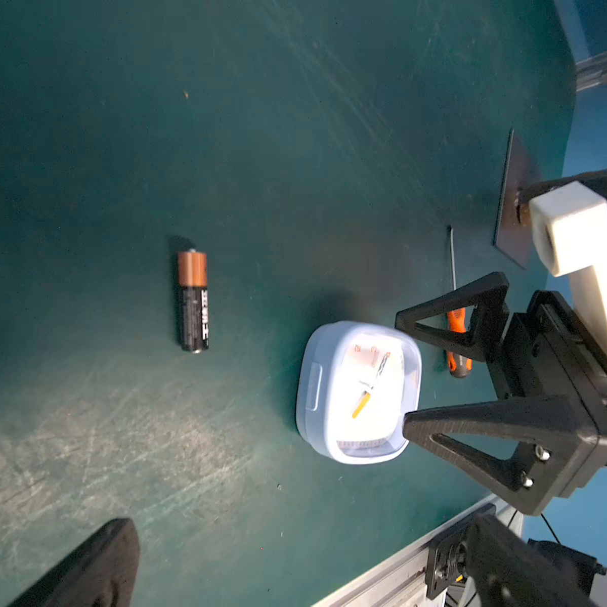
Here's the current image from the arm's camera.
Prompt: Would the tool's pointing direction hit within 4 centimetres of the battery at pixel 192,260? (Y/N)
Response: N

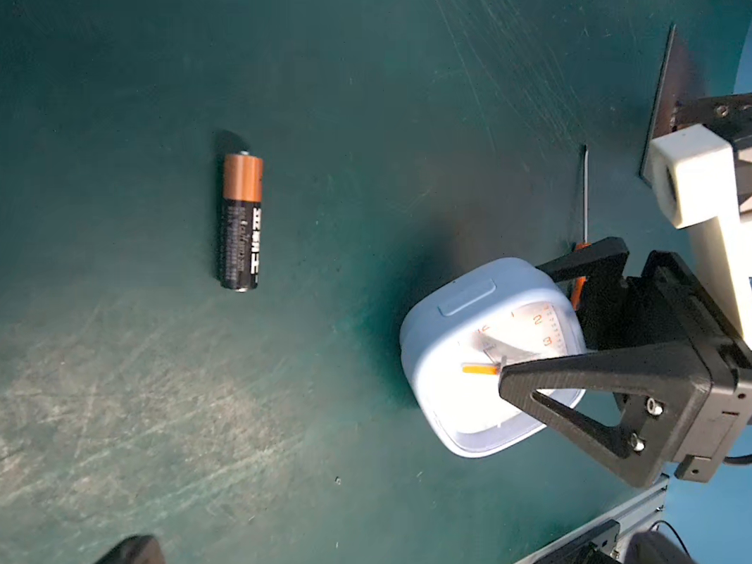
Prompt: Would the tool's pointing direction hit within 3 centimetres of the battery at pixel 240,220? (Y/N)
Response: N

